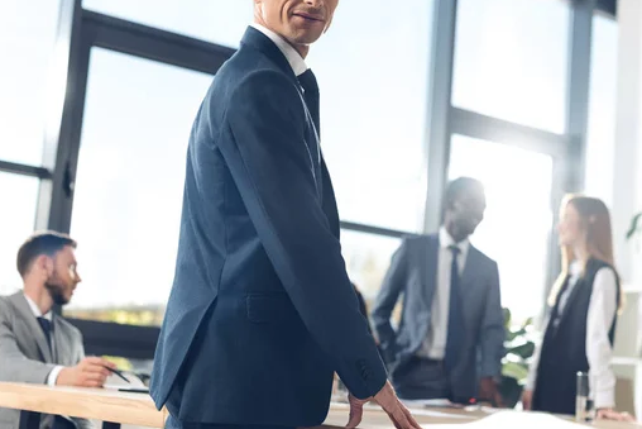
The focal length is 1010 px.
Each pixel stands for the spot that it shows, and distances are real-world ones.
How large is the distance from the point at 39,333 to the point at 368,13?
2914 millimetres

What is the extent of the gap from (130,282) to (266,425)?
3188mm

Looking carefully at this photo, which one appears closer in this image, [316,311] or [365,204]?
[316,311]

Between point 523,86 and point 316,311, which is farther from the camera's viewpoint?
point 523,86

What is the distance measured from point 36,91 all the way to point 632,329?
3322mm

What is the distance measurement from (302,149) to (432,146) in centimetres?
426

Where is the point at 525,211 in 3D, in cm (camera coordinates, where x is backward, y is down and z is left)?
(-610, -2, -124)

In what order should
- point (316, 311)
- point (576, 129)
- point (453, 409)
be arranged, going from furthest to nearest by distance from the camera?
point (576, 129) > point (453, 409) > point (316, 311)

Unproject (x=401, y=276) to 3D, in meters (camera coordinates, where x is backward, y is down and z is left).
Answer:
(-3.97, 0.24, -0.32)

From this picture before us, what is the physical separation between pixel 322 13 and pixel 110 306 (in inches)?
123

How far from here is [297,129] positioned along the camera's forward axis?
4.67 feet

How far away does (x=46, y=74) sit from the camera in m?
4.38

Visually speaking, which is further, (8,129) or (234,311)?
(8,129)

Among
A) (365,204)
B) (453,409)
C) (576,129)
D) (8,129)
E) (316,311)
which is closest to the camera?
(316,311)

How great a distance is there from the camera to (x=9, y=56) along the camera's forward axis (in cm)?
428

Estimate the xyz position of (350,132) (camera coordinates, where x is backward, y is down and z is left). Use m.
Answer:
(-5.34, -0.43, -0.16)

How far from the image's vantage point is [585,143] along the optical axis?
6276mm

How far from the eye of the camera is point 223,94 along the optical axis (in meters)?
1.46

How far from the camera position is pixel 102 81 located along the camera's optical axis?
4.49m

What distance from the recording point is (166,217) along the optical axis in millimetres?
4631

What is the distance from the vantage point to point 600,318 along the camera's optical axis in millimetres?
3680

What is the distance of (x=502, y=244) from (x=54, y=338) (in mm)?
3279

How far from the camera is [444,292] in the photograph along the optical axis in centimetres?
398
